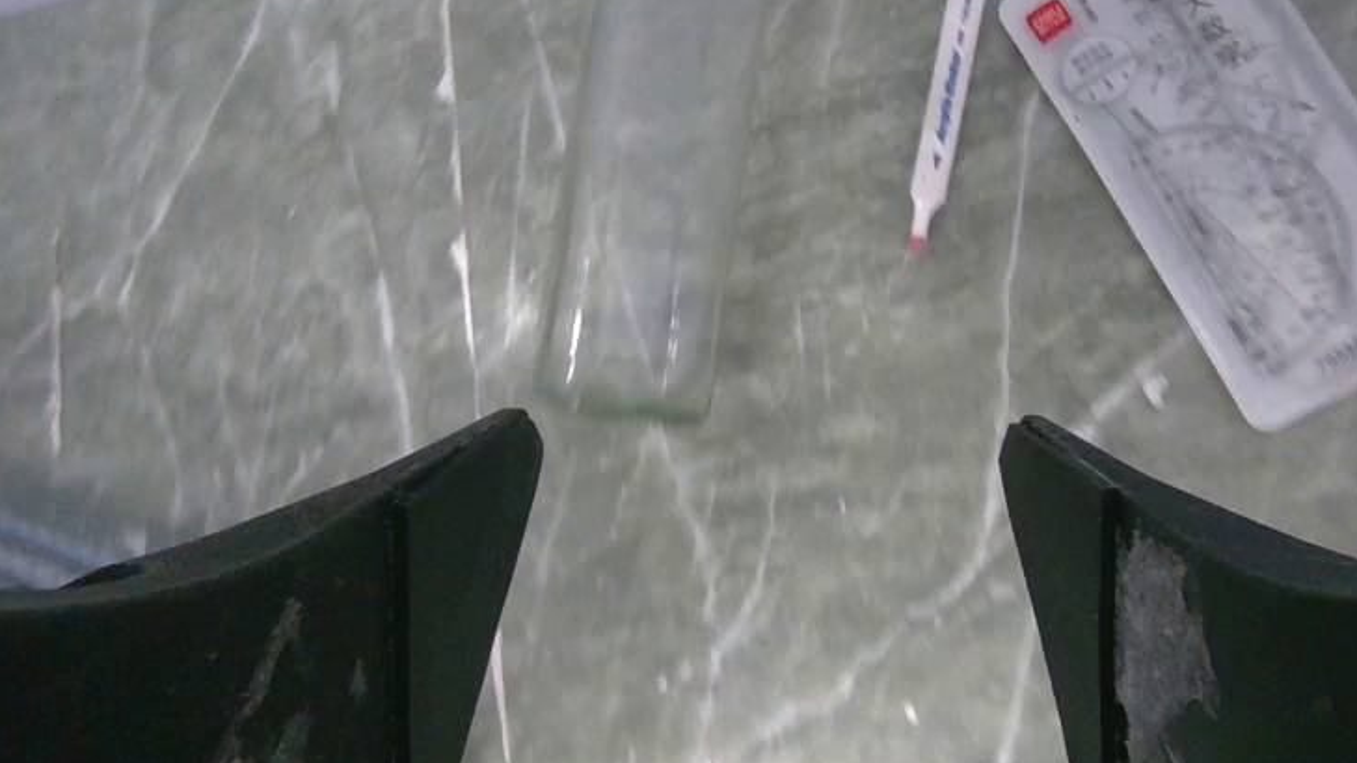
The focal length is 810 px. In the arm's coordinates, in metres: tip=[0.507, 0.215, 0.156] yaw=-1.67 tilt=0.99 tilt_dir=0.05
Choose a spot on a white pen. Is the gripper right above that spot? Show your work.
White pen: pixel (944, 69)
Going straight down, the gripper lands at: (881, 425)
Error right in the picture ≈ 0.026 m
Error up in the picture ≈ 0.127 m
Picture right, in the arm's axes = (cos(yaw), sin(yaw)) = (cos(-1.67), sin(-1.67)) = (-0.099, -0.995)
Picture up, in the arm's axes = (-sin(yaw), cos(yaw)) = (0.995, -0.099)
Move = error right × picture right + error up × picture up = 0.026 × (-0.099, -0.995) + 0.127 × (0.995, -0.099) = (0.124, -0.038) m
Target = tip + move = (0.507, 0.215) + (0.124, -0.038) = (0.631, 0.177) m
Distance to move = √(0.124² + (-0.038)²) = 0.130 m
Lined up (within 0.02 m)? 0.130 ≥ 0.02, so no
